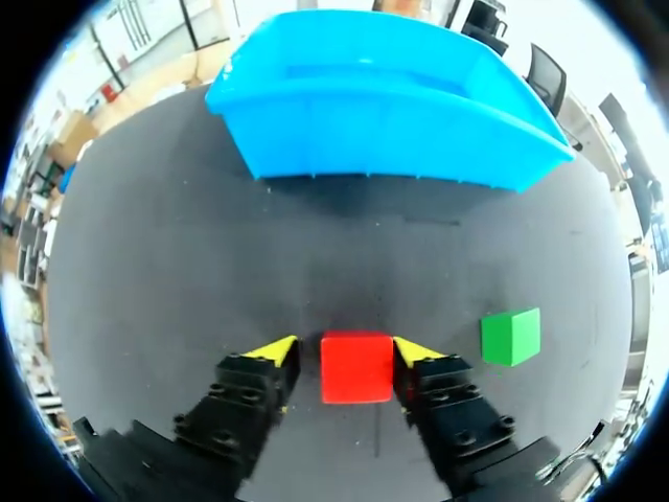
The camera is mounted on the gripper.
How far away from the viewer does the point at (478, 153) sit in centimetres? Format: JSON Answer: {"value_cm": 10.6}
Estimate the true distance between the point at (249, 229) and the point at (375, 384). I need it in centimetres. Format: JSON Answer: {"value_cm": 10.5}
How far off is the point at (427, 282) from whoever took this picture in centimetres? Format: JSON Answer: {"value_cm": 12.1}
